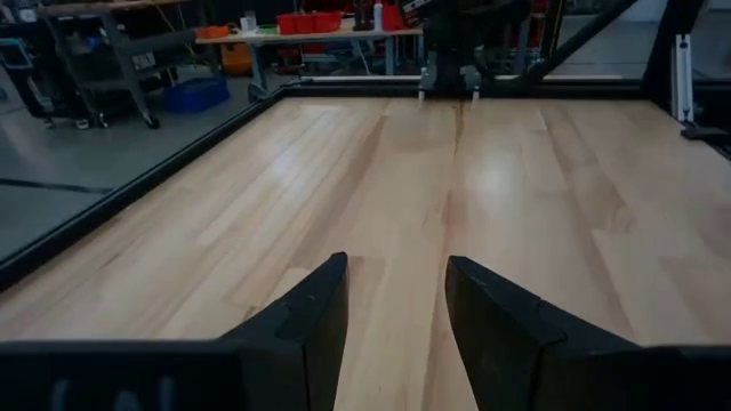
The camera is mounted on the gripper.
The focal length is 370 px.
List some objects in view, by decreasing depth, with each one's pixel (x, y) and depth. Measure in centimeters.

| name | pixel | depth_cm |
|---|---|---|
| orange object | [237, 58] | 463.8 |
| blue plastic bin | [192, 95] | 354.6 |
| gray utility cart | [118, 69] | 347.7 |
| orange object | [210, 32] | 301.3 |
| red plastic bin | [287, 23] | 277.2 |
| red plastic bin | [330, 21] | 276.1 |
| wooden workbench | [601, 210] | 38.6 |

